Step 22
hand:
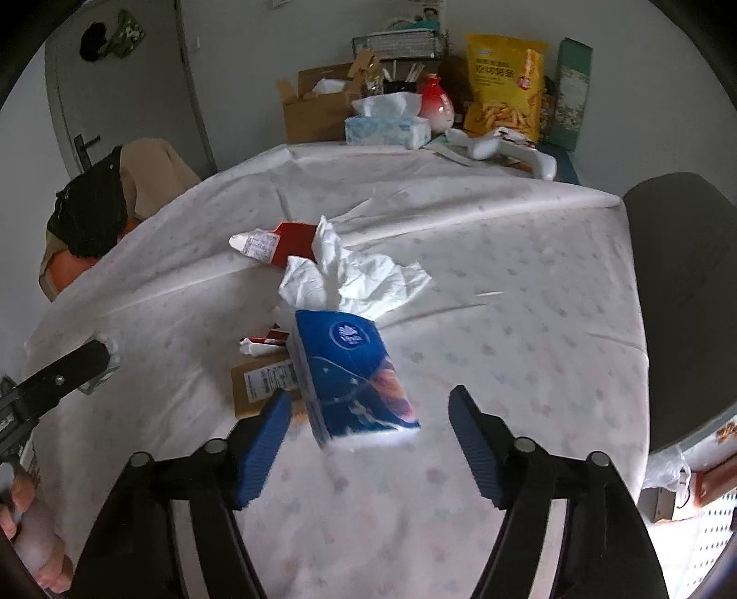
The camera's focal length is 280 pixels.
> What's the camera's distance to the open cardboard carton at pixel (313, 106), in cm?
45.3 centimetres
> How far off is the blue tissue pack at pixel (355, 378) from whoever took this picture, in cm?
12.9 centimetres
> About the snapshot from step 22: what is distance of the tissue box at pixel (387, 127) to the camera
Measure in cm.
40.3 centimetres
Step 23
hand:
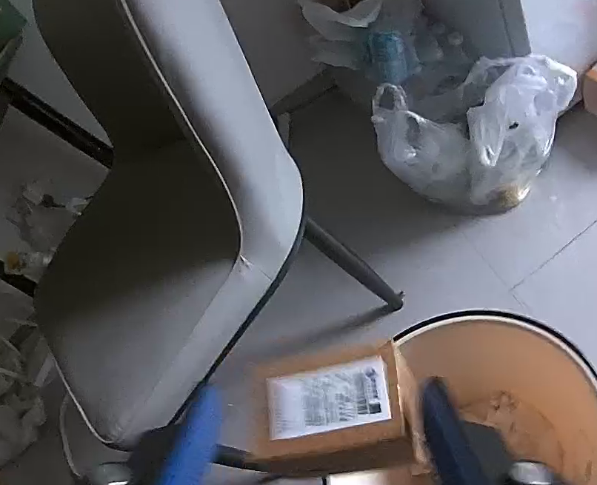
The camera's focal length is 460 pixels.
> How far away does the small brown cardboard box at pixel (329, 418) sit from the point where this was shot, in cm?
10.7 centimetres
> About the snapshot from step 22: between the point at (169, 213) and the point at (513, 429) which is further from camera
the point at (169, 213)
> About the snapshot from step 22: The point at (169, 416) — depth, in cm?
15.0 centimetres
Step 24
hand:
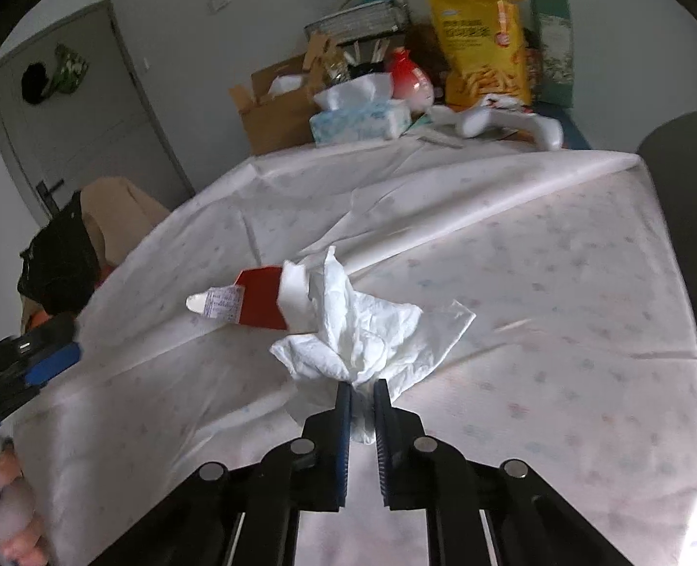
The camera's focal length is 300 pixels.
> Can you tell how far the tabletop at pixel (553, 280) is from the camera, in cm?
16.4 centimetres
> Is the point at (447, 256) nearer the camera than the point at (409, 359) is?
no
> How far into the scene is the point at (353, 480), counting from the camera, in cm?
11.6 centimetres
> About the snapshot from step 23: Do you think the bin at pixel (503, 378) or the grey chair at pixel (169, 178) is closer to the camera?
the bin
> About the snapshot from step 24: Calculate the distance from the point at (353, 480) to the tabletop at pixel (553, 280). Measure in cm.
17.2 centimetres
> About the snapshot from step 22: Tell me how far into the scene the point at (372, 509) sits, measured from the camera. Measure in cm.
11.6 centimetres
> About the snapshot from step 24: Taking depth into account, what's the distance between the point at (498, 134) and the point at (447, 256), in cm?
27.3 centimetres
